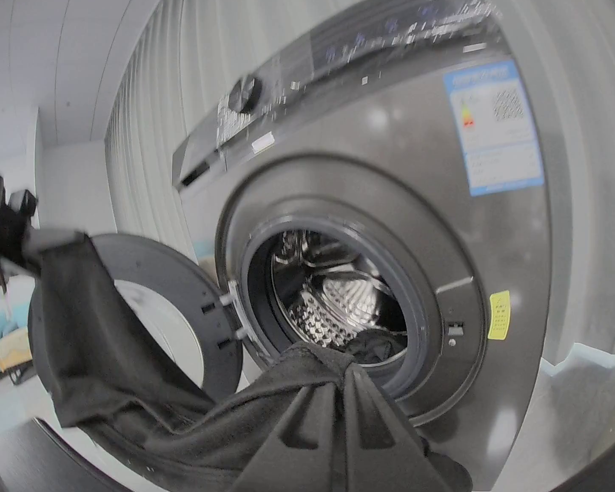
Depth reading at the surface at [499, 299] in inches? The surface at [499, 299] has a depth from the camera of 6.3 in.
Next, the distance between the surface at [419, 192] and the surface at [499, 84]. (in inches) The estimated distance from the surface at [499, 84] to the surface at [419, 192] is 4.8 in.
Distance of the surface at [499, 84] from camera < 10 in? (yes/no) yes
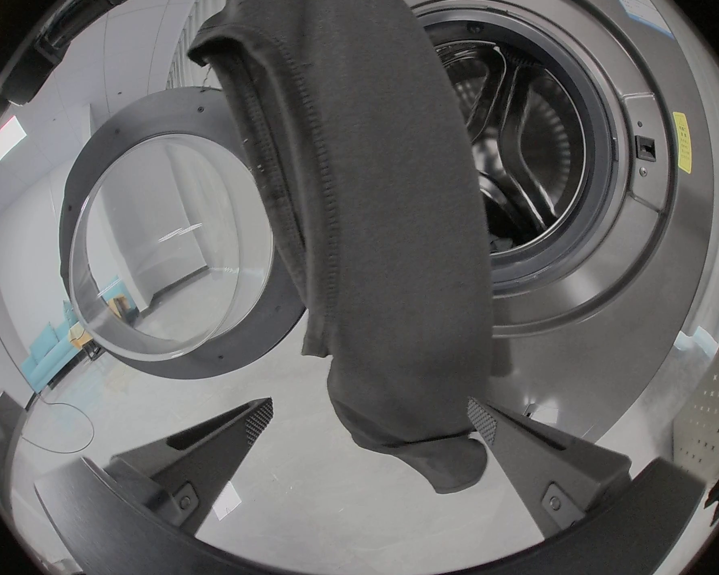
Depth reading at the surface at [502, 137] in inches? The surface at [502, 137] has a depth from the camera of 12.5 in.
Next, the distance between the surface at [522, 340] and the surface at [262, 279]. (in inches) The estimated distance from the surface at [262, 279] to the surface at [522, 340] is 14.5 in.
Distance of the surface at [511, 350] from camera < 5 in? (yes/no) no
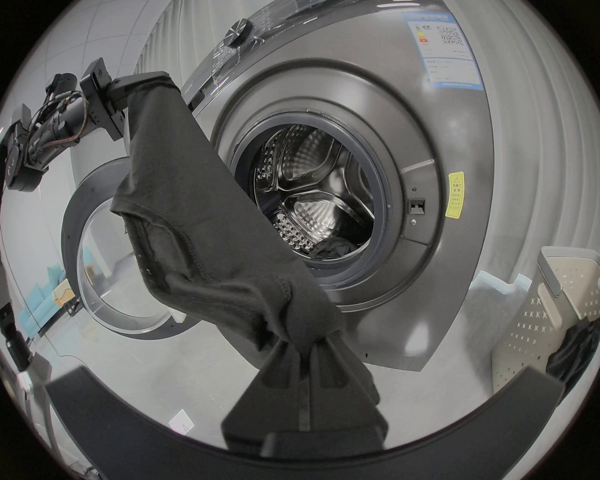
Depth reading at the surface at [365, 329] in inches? The surface at [365, 329] has a depth from the camera of 12.5 in.
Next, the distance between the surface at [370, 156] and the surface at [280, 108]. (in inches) The estimated distance from the surface at [280, 108] to the surface at [370, 156] is 5.9 in.
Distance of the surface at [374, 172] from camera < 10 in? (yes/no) yes
